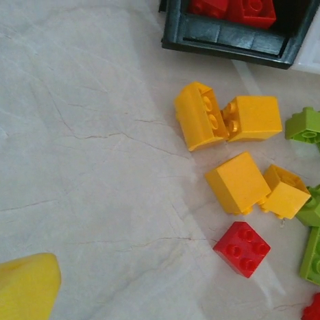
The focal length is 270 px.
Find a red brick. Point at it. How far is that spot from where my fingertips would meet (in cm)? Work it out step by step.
Where the fingertips would meet: pixel (193, 267), depth ≈ 9.3 cm
Red brick: pixel (244, 248), depth ≈ 21.0 cm
Ahead = object depth - fingertip depth = 21.0 - 9.3 = 11.7 cm
Right of the fingertips ≈ 4.1 cm
Down from the fingertips ≈ 3.0 cm
Total distance = √(ahead² + right² + down²) = √(11.7² + 4.1² + 3.0²) = 12.8 cm
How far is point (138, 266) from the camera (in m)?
0.20
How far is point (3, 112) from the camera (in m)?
0.20
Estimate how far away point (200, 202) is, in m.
0.23
